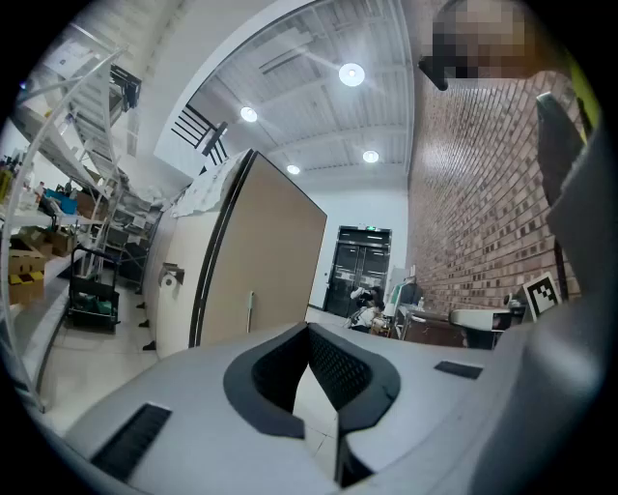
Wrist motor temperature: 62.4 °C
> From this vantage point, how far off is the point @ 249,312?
0.8 metres or so.
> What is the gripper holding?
The gripper isn't holding anything.
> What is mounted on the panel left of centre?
It is a roll of toilet paper on a holder.
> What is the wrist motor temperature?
The wrist motor temperature is 62.4 °C.
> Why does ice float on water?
Ice floats because it is less dense than liquid water.
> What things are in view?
Partition, toilet paper roll, brick wall, cart, shelves, ceiling lights, dark door, person.
